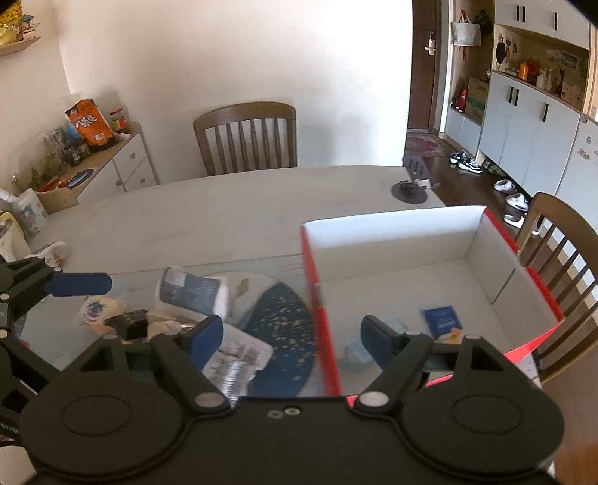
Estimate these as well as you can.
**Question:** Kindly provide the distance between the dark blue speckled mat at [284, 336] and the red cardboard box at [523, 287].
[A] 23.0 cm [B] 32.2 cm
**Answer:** B

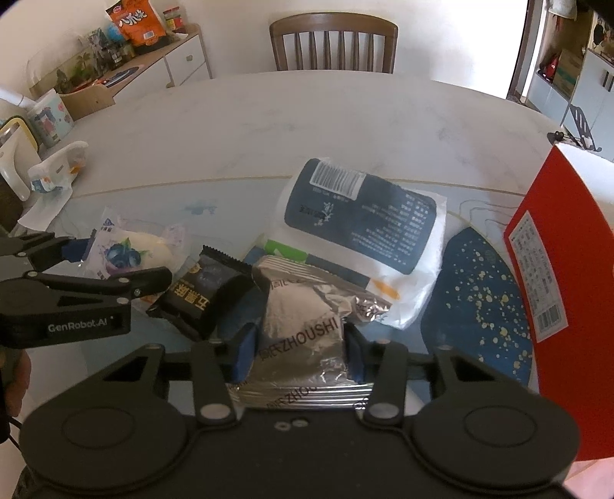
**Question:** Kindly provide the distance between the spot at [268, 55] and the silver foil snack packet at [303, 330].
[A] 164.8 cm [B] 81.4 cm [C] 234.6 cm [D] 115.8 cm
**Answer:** D

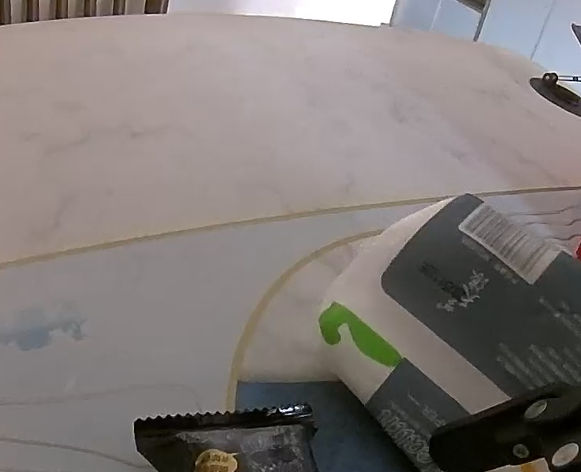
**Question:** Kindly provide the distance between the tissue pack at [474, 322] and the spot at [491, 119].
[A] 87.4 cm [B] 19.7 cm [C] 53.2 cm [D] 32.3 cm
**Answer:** D

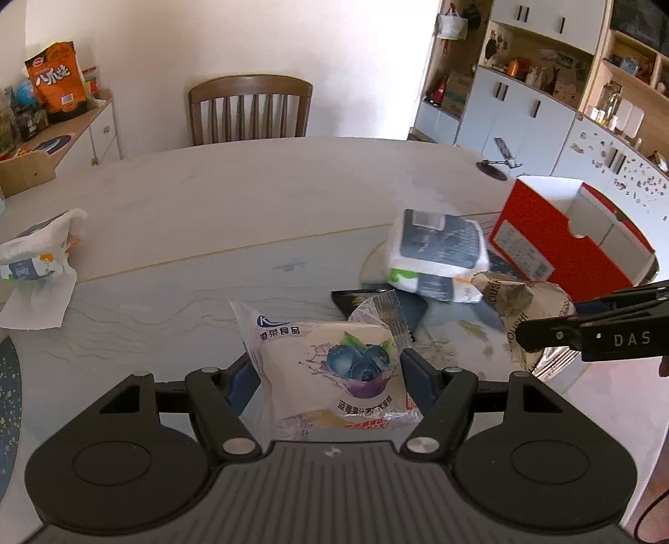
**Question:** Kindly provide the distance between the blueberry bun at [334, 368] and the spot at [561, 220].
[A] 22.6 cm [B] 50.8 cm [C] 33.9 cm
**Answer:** C

